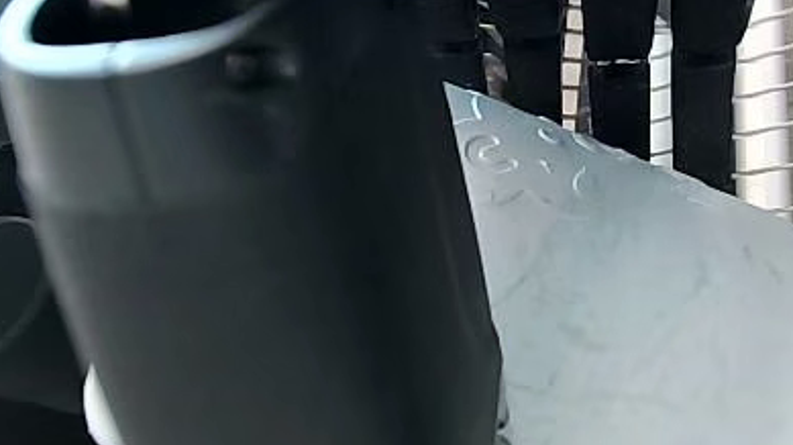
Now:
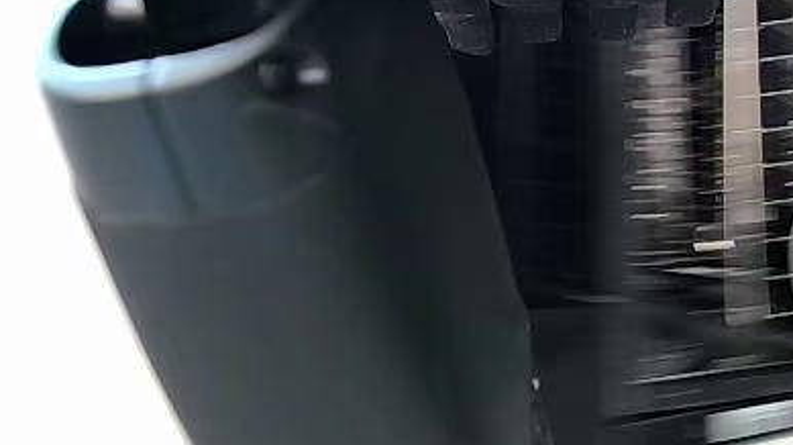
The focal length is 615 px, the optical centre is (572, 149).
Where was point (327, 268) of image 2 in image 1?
on the gripper
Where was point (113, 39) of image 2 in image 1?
on the gripper
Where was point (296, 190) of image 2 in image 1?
on the gripper
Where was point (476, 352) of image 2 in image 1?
on the gripper
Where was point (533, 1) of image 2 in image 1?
on the gripper
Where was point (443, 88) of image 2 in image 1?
on the gripper
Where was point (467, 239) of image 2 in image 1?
on the gripper
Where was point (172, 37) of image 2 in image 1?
on the gripper
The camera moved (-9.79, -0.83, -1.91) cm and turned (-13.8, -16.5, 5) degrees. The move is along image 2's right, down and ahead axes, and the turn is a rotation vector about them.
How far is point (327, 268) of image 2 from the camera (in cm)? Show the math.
In image 1: it moves with the camera, so can't triangulate
Depth ≈ 5.3 cm
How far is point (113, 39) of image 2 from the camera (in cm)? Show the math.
In image 1: it moves with the camera, so can't triangulate
Depth ≈ 5.1 cm
